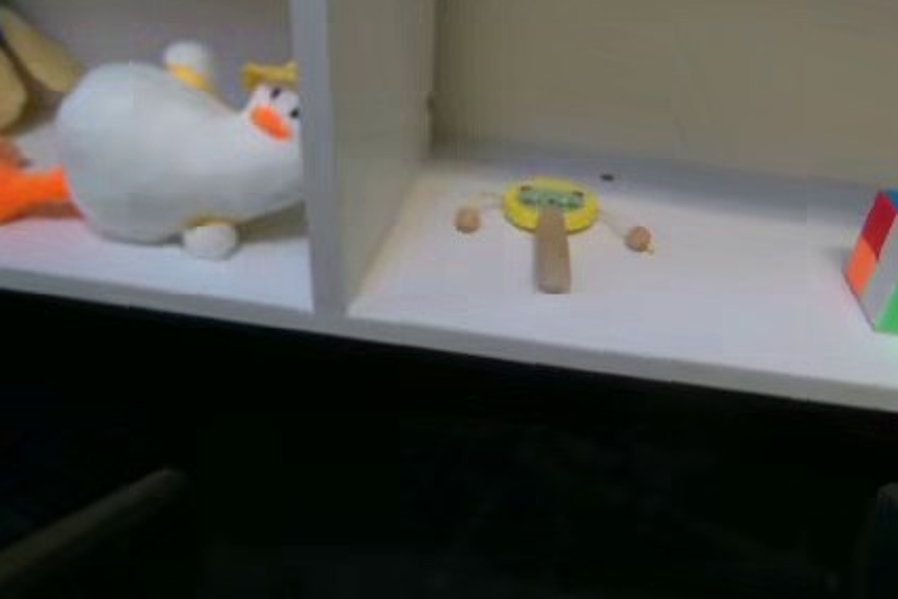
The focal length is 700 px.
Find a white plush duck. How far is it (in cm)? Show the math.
Pixel: (181, 166)
Opposite edges: (116, 239), (140, 64)
Apparent size = √((140 - 116)² + (239 - 64)²) = 177 px
Real size ≈ 7.6 cm
Depth = focal length · real size / apparent size = 700 · 7.6 / 177 = 30.1 cm
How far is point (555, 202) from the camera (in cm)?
37.0
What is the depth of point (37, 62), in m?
0.389
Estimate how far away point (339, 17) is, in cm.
24.6
